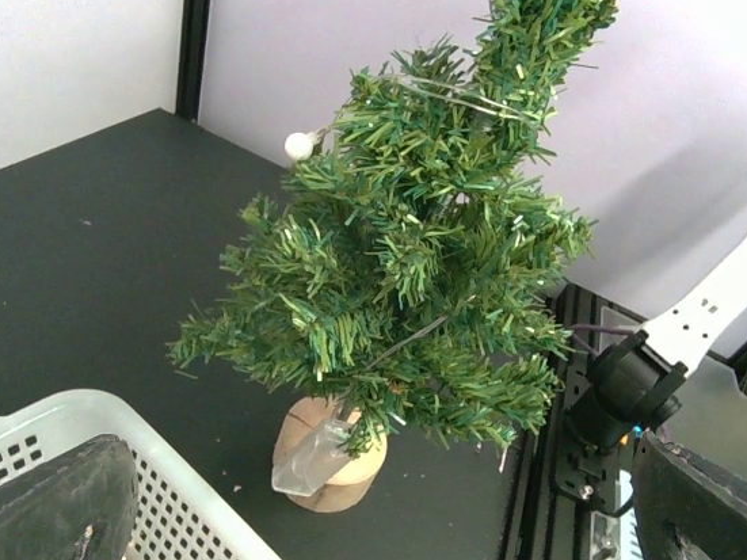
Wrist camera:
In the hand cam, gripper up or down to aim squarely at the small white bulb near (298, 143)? Up.
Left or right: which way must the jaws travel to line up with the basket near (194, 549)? Left.
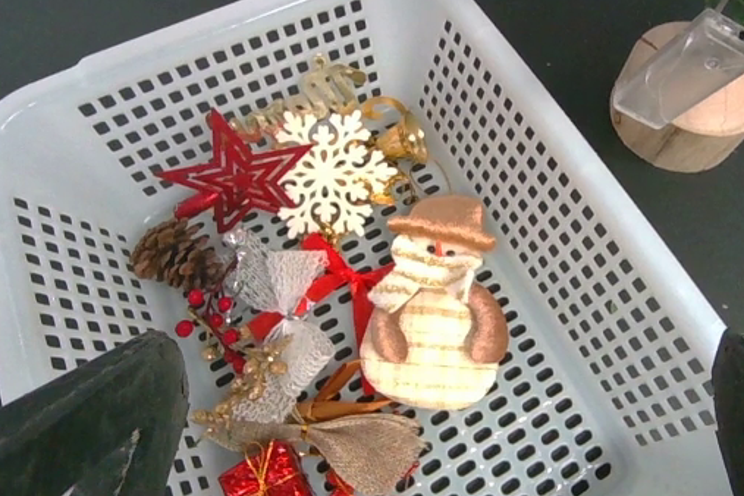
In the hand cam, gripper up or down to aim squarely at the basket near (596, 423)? Down.
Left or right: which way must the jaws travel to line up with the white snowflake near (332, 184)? Left.
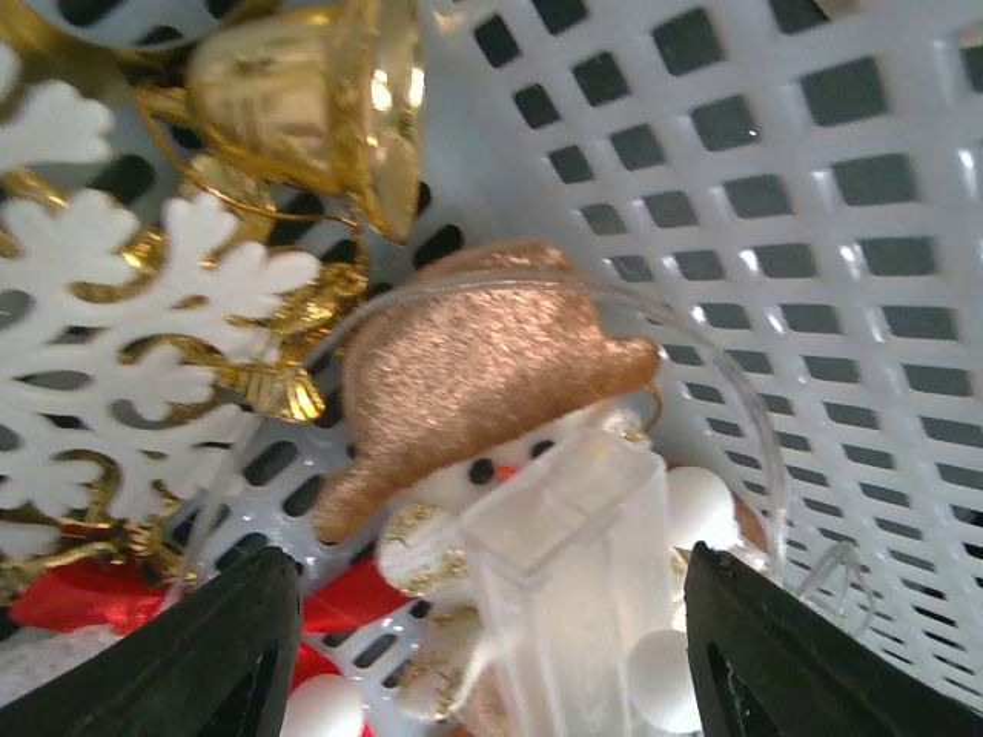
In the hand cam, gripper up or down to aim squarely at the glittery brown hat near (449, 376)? Up.
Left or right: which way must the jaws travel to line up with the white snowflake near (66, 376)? Left.
